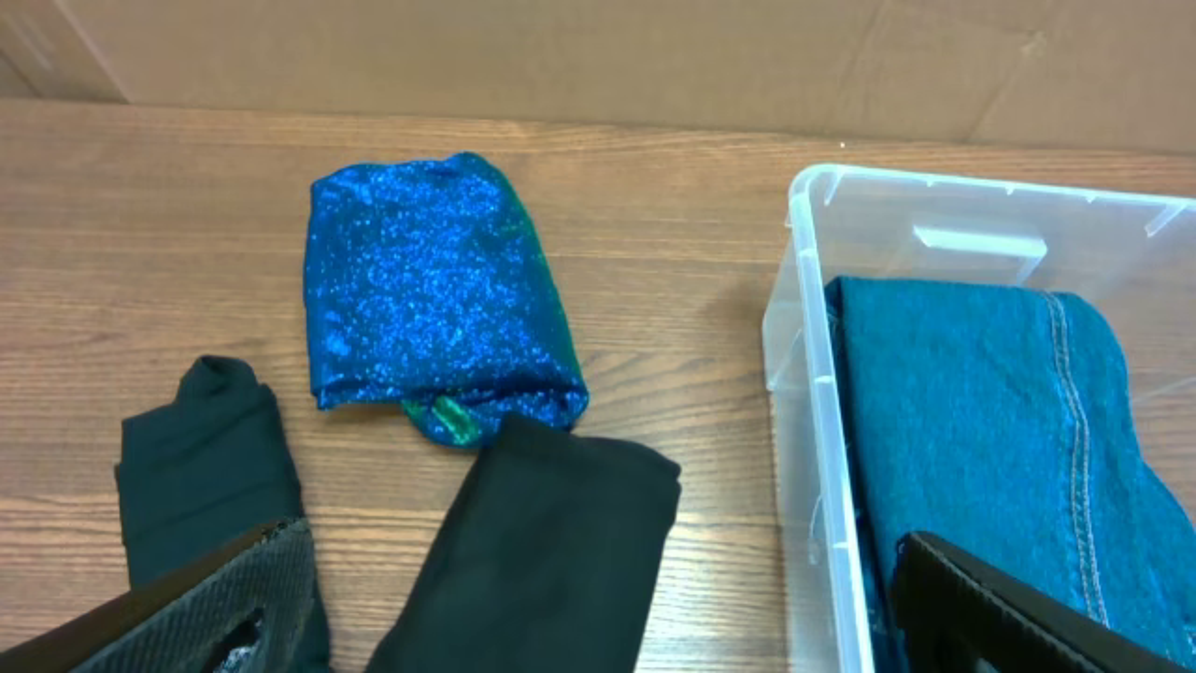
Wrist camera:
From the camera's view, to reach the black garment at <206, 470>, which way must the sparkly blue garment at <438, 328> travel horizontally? left
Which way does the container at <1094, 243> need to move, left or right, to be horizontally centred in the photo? left
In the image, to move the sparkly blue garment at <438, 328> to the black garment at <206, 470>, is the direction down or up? down
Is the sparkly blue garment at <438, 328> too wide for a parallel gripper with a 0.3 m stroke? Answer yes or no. no
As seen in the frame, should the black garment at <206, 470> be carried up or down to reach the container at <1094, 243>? up
